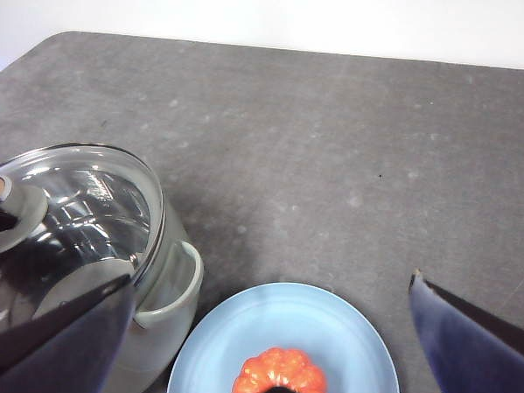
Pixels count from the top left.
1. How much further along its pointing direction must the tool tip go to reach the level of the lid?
27.9 centimetres
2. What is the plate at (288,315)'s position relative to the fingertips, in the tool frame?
right by 1.6 centimetres / down by 17.4 centimetres / forward by 21.9 centimetres
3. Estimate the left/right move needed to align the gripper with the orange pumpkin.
right by 0.5 centimetres
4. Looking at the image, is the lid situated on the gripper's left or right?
left
